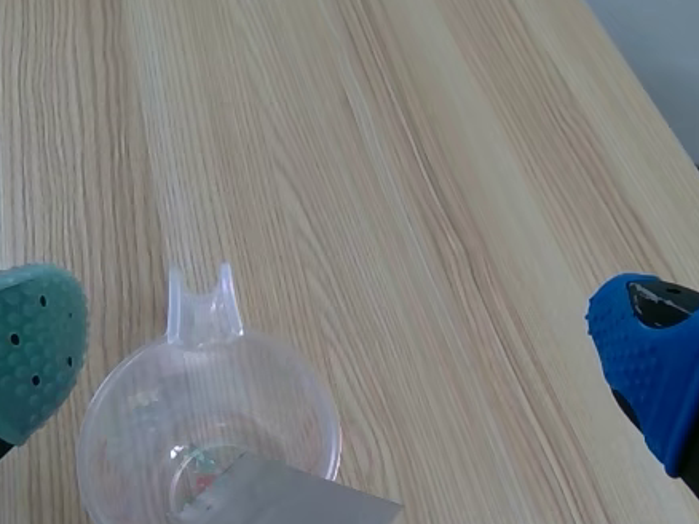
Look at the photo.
How much is the distance from the spot at 433,128 to the spot at 342,329?
(1) 0.277 m
(2) 0.180 m
(3) 0.426 m
(4) 0.117 m
2
What's the depth of the spot at 160,433 in this frame?
(1) 0.150 m
(2) 0.033 m
(3) 0.071 m
(4) 0.317 m
4
Hey, which is nearer the camera, the spot at 342,269 or the spot at 433,128?
(1) the spot at 433,128
(2) the spot at 342,269
2
Now find how far the spot at 391,333 is from the spot at 160,433.
(1) 0.137 m
(2) 0.231 m
1
Please tell me the depth of the spot at 342,329 as seen from the camera.
(1) 0.116 m
(2) 0.366 m
(3) 0.649 m
(4) 0.207 m
2
What's the range from the camera to the spot at 69,218?
(1) 0.655 m
(2) 0.383 m
2
Any idea how far the spot at 69,218 is from the spot at 342,269?
(1) 0.164 m
(2) 0.076 m
(3) 0.355 m
1
What's the distance from my viewpoint to the spot at 383,406?
(1) 0.344 m
(2) 0.081 m
(3) 0.039 m
(4) 0.167 m
1
